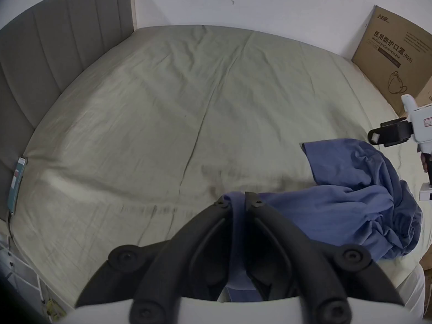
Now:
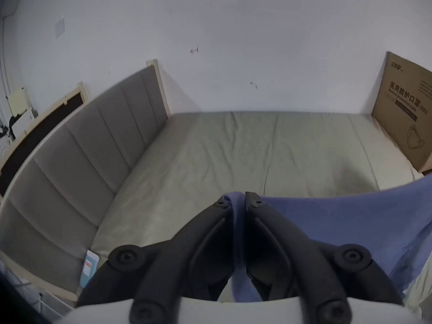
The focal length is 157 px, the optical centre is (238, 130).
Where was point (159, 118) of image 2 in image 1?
[125, 30]
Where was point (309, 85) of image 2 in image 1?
[289, 10]
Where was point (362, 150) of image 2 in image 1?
[342, 76]
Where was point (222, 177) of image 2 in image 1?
[180, 64]
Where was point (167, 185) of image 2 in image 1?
[117, 74]
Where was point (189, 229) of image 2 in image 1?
on the gripper
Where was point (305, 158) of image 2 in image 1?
[279, 62]
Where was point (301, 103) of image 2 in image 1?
[279, 28]
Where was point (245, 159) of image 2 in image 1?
[211, 53]
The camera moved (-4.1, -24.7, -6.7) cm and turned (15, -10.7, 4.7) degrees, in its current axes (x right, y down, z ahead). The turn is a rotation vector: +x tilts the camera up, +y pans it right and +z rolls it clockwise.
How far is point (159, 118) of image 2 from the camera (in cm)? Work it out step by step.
Match in image 1: (125, 30)
Lens distortion: too large to triangulate
Depth by eye ≈ 86.9 cm
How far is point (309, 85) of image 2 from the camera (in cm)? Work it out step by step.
Match in image 1: (289, 10)
Lens distortion: too large to triangulate
Depth by eye ≈ 86.4 cm
